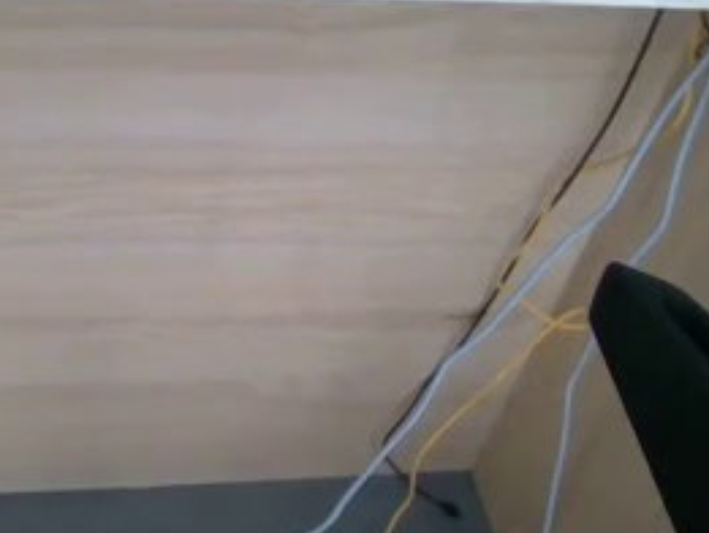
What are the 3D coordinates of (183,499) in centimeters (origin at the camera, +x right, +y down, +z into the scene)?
(-21.5, 29.3, 108.8)

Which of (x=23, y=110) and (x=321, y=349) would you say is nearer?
(x=23, y=110)

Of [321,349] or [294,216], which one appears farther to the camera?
[321,349]

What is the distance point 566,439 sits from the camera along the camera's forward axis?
102.0 centimetres

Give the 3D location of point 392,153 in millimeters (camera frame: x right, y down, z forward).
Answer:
(28, -97, 840)

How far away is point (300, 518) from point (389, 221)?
0.43m

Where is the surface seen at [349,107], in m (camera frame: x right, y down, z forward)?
(-0.010, -0.132, 0.793)

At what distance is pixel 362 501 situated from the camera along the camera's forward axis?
3.758 ft

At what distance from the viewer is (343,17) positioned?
0.74 meters

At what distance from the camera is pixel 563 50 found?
813 mm

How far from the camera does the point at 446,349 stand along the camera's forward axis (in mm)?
1045

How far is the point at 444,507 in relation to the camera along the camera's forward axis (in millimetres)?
1169

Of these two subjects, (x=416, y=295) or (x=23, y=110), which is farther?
(x=416, y=295)

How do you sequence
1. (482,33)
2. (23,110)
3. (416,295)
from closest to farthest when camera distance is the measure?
(23,110) → (482,33) → (416,295)

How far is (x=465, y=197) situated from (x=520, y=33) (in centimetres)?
16.5

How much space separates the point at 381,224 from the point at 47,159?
325 millimetres

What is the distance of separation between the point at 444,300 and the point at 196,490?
392mm

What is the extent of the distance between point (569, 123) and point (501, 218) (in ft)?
0.37

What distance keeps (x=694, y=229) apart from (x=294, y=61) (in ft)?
1.23

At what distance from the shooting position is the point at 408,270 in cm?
94.6

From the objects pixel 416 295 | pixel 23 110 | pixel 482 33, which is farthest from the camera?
pixel 416 295

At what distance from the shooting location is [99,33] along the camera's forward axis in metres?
0.68

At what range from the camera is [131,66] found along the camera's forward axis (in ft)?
2.31
